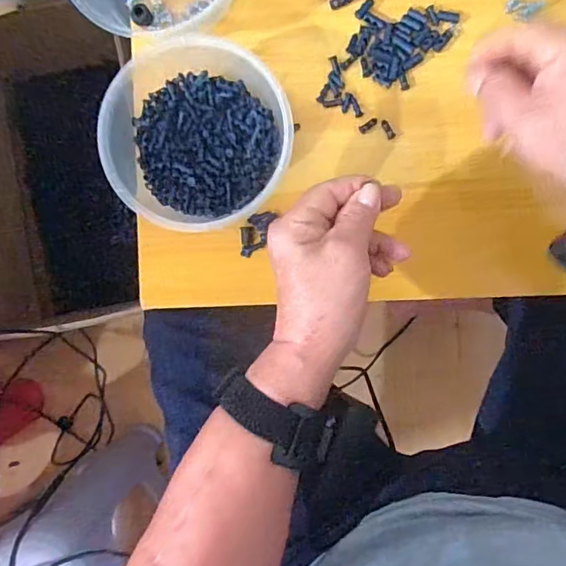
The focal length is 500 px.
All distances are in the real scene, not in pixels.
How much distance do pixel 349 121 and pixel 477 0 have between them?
0.142 metres

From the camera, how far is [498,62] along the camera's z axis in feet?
0.952

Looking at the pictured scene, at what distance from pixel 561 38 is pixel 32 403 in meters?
1.104

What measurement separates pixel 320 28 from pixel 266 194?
0.158 meters

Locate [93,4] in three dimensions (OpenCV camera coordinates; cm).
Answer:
(-15.0, -22.4, 41.0)

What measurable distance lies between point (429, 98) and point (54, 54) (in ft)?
2.680

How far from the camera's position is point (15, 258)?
923mm

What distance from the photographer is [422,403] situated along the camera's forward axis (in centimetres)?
88.5

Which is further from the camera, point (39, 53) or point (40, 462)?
point (40, 462)

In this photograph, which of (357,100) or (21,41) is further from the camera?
(21,41)

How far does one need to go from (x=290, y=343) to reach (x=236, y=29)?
277 mm

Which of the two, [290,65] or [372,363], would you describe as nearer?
[290,65]

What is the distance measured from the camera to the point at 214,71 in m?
0.415

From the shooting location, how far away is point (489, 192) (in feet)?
1.227

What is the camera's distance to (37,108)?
3.112 ft

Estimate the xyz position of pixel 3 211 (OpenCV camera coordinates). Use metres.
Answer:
(-0.477, -0.126, 0.908)

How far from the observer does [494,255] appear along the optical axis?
1.248ft

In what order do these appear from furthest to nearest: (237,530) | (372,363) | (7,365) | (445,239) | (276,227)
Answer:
(7,365)
(372,363)
(445,239)
(276,227)
(237,530)

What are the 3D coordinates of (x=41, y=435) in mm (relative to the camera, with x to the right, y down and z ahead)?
(-493, 313, 1100)

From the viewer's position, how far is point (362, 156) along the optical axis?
413 mm

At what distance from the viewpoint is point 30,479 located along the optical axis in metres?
1.083

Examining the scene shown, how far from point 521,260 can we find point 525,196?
1.90 inches

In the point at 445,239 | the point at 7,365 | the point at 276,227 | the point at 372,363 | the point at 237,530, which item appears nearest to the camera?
the point at 237,530
